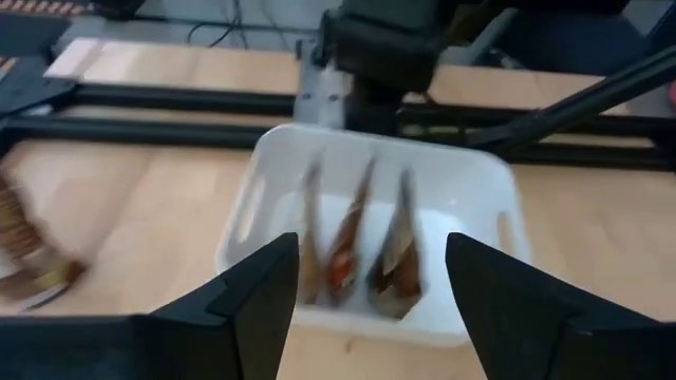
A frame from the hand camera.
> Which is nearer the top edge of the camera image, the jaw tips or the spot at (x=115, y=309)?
the jaw tips
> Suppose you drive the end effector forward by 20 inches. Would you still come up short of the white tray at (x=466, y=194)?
no
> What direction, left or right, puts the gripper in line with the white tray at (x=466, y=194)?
right
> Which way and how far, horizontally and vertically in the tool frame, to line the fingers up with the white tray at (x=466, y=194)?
right by 3.9 inches; down by 1.9 inches
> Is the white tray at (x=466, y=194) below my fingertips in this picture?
no
